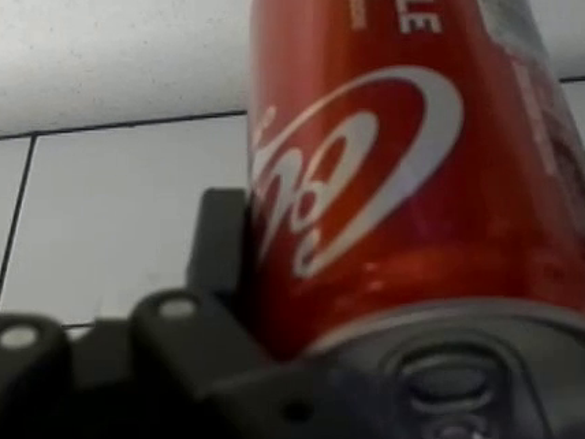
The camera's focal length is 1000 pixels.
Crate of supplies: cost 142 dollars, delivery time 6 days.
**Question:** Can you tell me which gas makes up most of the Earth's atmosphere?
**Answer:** Nitrogen makes up most of the Earth's atmosphere.

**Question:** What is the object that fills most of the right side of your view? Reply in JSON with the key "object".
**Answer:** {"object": "soda can"}

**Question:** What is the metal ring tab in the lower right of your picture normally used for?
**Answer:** Opening the can

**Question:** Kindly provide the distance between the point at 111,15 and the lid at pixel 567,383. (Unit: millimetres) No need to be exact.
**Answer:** 648mm

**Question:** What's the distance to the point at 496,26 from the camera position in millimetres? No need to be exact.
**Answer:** 158mm

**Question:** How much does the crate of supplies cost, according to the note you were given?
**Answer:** The crate of supplies costs 142 dollars.

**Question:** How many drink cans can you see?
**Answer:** You can see one drink can.

